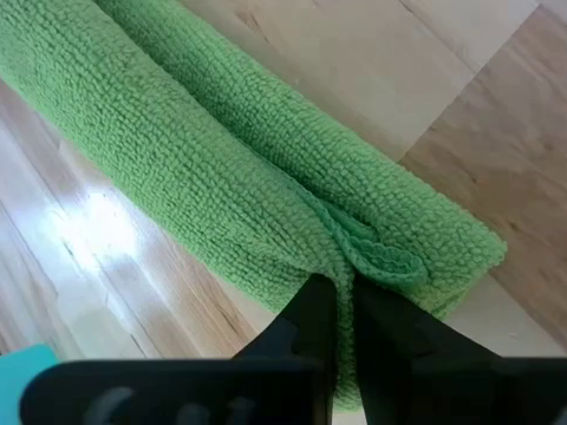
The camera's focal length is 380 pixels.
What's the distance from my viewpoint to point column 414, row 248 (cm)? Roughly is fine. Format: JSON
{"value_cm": 9}
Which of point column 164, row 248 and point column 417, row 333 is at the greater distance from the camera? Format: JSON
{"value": "point column 164, row 248"}
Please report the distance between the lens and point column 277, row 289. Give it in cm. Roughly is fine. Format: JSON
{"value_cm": 10}
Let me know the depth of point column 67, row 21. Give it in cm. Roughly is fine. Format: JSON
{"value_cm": 12}
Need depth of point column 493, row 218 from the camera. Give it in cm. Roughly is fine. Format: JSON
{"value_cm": 8}
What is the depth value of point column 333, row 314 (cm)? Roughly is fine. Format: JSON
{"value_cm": 8}
